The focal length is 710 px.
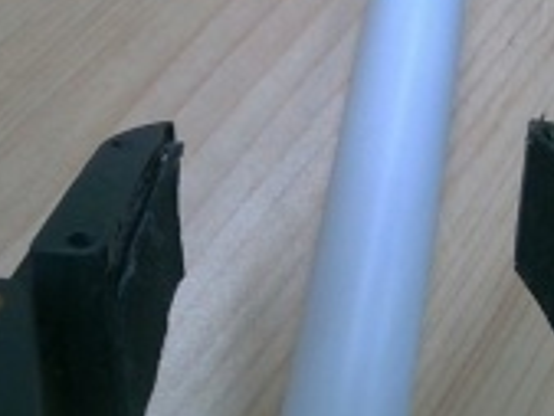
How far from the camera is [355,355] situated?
0.15 metres

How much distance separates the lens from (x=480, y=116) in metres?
0.18

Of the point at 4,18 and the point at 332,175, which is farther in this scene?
the point at 4,18

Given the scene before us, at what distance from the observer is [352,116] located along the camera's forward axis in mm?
164

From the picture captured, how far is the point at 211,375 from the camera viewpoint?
16.5cm

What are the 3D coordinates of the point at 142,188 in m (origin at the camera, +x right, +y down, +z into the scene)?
(-0.016, -0.002, 0.086)

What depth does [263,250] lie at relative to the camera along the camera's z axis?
0.17 metres

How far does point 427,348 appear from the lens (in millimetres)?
165

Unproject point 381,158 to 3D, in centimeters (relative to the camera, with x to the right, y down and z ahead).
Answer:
(2.3, -1.1, 15.8)

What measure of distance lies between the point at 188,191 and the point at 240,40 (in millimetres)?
43

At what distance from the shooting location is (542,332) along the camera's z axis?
0.17m

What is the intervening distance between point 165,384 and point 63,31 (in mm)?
95

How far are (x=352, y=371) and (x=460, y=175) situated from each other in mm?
58

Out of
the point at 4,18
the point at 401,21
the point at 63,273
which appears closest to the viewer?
the point at 63,273

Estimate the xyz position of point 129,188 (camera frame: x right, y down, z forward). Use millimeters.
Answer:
(-17, -2, 83)

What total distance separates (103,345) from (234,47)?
0.409ft

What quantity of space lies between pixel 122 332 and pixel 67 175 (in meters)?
0.11

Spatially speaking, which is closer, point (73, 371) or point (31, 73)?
point (73, 371)

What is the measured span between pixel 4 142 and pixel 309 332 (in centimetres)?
9.1

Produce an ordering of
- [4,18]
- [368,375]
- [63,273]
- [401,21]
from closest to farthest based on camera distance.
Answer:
1. [63,273]
2. [368,375]
3. [401,21]
4. [4,18]

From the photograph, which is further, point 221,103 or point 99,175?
point 221,103

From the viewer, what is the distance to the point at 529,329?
0.544 ft

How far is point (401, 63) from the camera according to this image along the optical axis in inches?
6.36
